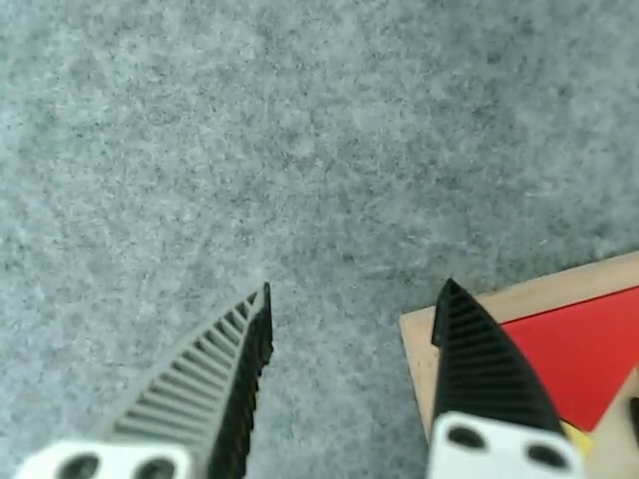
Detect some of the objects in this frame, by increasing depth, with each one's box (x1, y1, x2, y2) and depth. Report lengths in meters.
wooden puzzle board: [400, 252, 639, 436], 0.154 m
red triangle block: [504, 287, 639, 431], 0.155 m

